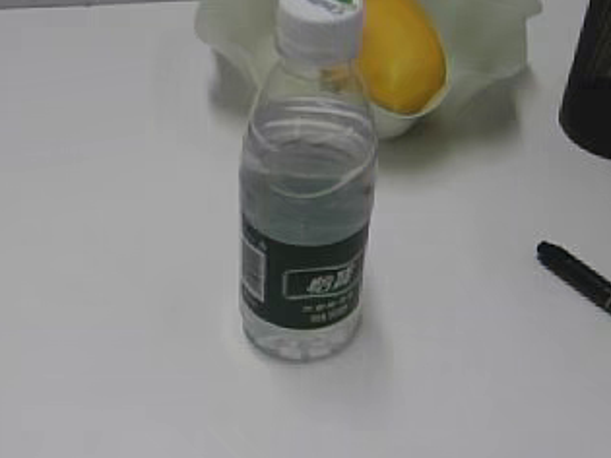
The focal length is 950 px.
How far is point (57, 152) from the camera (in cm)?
56.5
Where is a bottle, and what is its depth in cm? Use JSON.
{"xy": [311, 142], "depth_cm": 37.4}
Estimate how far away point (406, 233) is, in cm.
52.3
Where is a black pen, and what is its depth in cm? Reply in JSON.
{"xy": [573, 272], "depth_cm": 49.6}
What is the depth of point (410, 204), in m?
0.54
